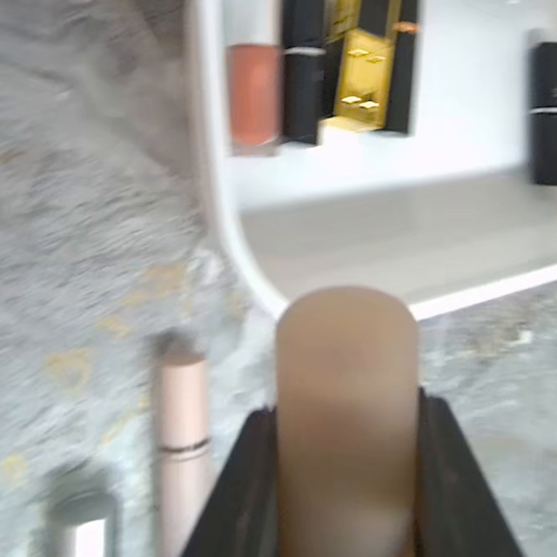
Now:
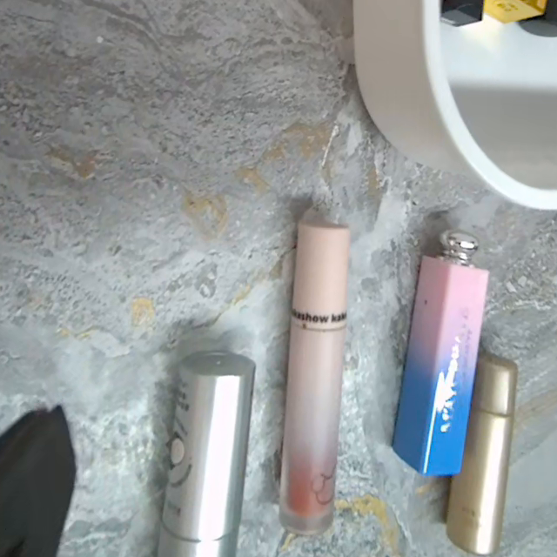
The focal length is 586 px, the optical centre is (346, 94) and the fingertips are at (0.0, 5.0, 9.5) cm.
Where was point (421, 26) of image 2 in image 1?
[215, 184]
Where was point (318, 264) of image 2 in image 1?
[176, 399]
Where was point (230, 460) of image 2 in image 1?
out of view
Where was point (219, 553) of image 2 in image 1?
out of view
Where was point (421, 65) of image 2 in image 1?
[219, 218]
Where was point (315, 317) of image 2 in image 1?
[176, 448]
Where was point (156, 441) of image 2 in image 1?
out of view
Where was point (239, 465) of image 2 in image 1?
out of view
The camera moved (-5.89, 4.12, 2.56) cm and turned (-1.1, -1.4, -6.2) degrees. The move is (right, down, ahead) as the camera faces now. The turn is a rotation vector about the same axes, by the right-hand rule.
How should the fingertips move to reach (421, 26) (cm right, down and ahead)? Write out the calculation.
Same point in image 1: (215, 184)
Lens distortion: small
With the camera's turn undone = (215, 184) rotated by (1.1, 1.4, 6.2) degrees = (222, 158)
Disparity in x = 222 - 421 = -199 px
Pixels from centre = 222 - 346 = -124 px
Depth = (focal length * move right - pixels from centre * move ahead) / disparity = (586 * (-5.89) - (-124) * 2.56) / (-199) = (-3451.54 - (-317.44)) / (-199) = -3134.1 / (-199) = 15.7 cm
Right of the camera = (x - centre x) * depth / focal length = (421 - 346) * 15.7 / 586 = 2.0 cm
Down from the camera = (y - centre y) * depth / focal length = (26 - 94) * 15.7 / 586 = -1.8 cm
From the fingertips = (right, down, depth) - fingertips = (2.0, -1.8, 15.7) - (0.0, 5.0, 9.5) = (2.0, -6.8, 6.2) cm
Is that point where the fingertips would close? no
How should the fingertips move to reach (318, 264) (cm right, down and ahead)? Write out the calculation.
Same point in image 1: (176, 399)
Lens distortion: small
With the camera's turn undone = (176, 399) rotated by (1.1, 1.4, 6.2) degrees = (162, 364)
Disparity in x = 162 - 318 = -156 px
Pixels from centre = 162 - 346 = -184 px
Depth = (focal length * move right - pixels from centre * move ahead) / disparity = (586 * (-5.89) - (-184) * 2.56) / (-156) = (-3451.54 - (-471.04)) / (-156) = -2980.5 / (-156) = 19.1 cm
Right of the camera: about -0.9 cm
Down from the camera: about 5.2 cm
From the fingertips = (right, down, depth) - fingertips = (-0.9, 5.2, 19.1) - (0.0, 5.0, 9.5) = (-0.9, 0.2, 9.6) cm
Is that point where the fingertips would close? no
